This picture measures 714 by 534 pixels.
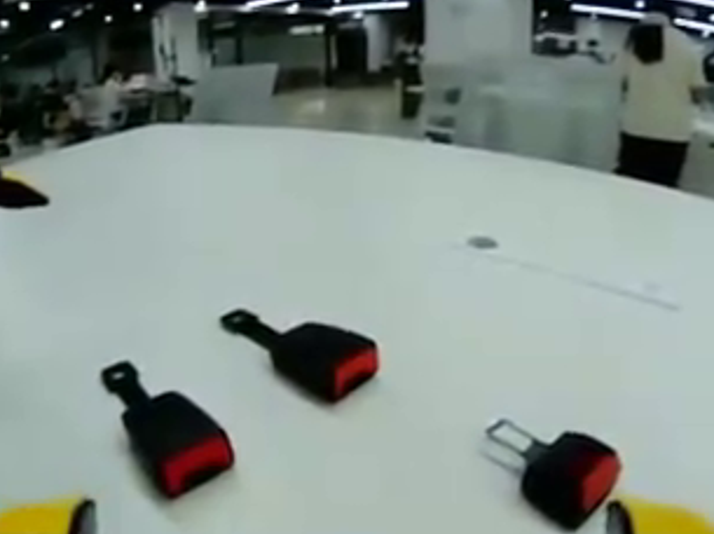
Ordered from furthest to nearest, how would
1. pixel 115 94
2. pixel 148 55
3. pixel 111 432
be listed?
pixel 148 55 → pixel 115 94 → pixel 111 432

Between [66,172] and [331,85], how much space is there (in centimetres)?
502.2

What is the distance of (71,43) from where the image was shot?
16.322ft

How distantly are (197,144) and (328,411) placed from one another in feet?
3.81

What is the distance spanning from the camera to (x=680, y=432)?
28.7 cm

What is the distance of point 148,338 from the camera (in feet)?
1.33

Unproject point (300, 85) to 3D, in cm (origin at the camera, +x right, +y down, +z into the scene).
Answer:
(-67.0, -224.3, 577.5)

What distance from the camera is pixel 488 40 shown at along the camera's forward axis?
4880 millimetres

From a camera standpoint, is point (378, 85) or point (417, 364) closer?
point (417, 364)

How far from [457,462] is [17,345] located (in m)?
0.40

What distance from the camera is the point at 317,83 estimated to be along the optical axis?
5.80 metres

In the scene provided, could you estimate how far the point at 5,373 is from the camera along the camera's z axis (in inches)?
13.55

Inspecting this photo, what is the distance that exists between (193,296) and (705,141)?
9.282ft

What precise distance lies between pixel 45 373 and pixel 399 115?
5.04 m

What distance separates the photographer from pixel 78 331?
1.353ft

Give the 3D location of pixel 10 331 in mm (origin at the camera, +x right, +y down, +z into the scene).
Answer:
(-351, 62, 409)

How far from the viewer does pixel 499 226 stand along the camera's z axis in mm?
669

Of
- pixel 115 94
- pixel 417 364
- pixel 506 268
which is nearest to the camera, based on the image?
pixel 417 364

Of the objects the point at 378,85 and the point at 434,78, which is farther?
the point at 378,85

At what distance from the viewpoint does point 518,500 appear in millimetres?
251

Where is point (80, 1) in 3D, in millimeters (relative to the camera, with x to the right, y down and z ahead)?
(-3395, -3408, 4835)

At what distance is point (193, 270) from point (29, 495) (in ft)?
1.09
